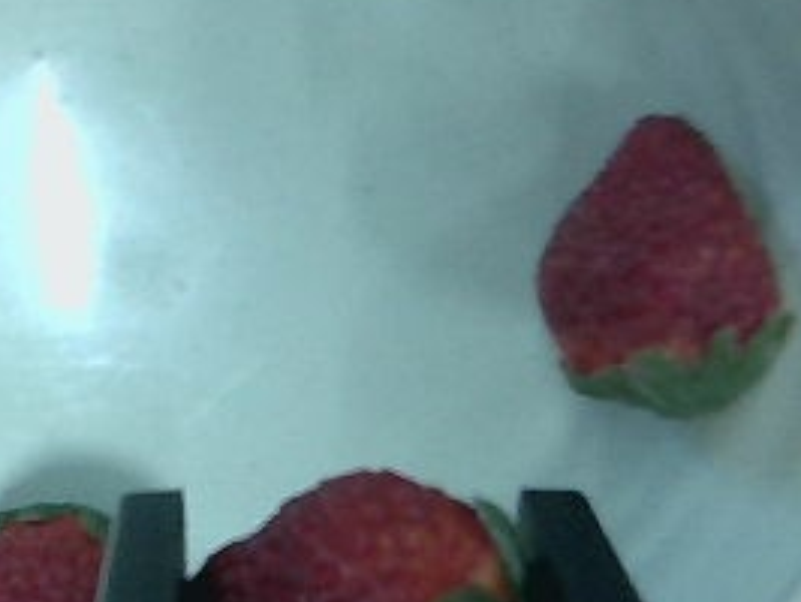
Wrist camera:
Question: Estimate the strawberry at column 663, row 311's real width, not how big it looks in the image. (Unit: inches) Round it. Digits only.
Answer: 1

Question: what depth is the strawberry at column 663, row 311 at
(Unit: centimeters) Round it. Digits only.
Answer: 17

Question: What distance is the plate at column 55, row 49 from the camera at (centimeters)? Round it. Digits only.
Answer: 19

